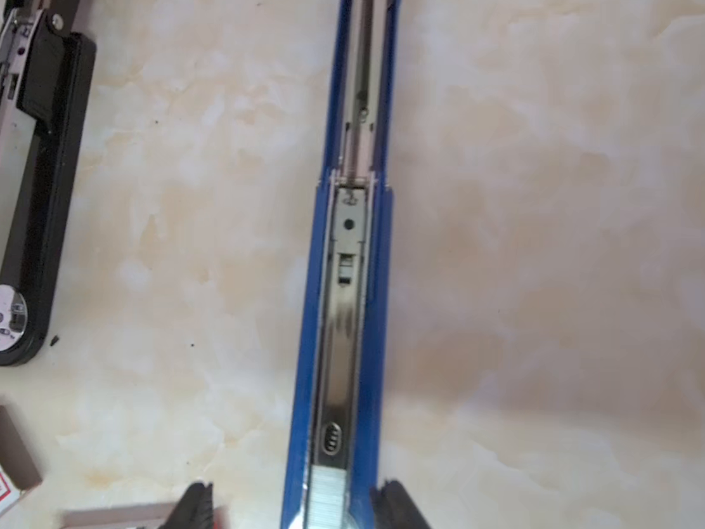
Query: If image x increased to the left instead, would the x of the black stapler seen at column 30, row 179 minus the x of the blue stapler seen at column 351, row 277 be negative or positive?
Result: Positive
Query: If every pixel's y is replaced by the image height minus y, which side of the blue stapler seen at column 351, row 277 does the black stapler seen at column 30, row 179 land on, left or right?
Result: Left
